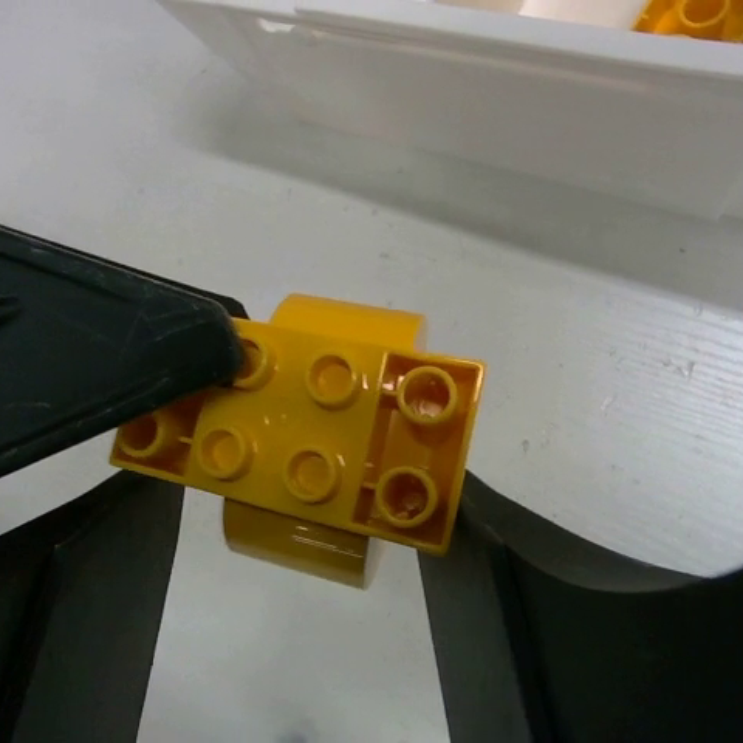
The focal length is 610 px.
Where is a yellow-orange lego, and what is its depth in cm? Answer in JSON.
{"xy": [339, 432], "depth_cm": 10.2}
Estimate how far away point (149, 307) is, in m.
0.099
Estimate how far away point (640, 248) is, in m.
0.207
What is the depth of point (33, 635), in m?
0.074
